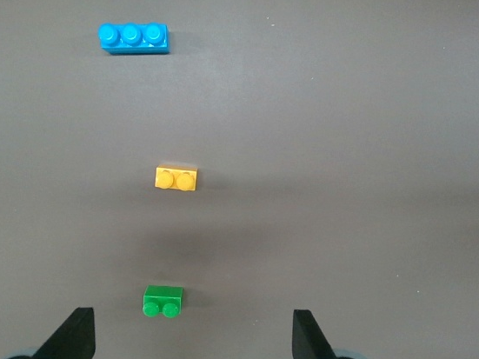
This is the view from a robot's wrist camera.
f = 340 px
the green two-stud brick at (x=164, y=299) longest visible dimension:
65 millimetres.
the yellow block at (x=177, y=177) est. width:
35 millimetres.
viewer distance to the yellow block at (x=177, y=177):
519 millimetres.
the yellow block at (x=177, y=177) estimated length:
62 millimetres.
